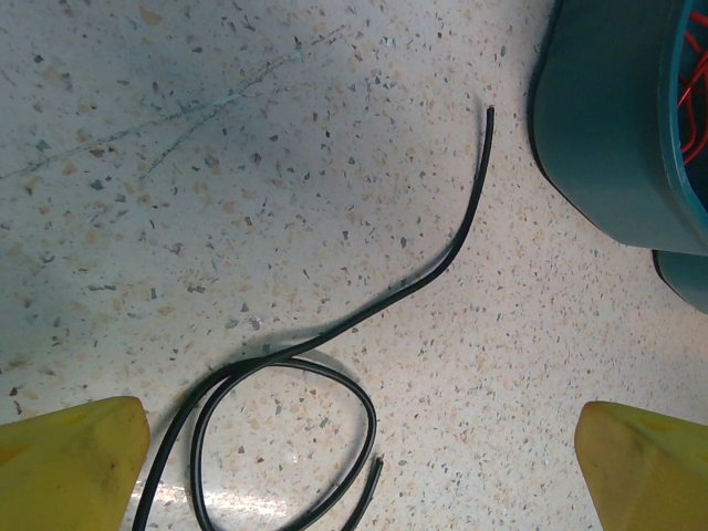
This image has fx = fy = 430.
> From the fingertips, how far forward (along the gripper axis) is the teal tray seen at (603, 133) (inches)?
The teal tray seen at (603, 133) is 4.5 inches ahead.
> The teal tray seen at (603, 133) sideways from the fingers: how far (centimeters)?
That's 9.9 centimeters to the right.
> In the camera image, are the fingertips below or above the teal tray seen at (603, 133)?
The fingertips appear below the teal tray seen at (603, 133) in the camera image.
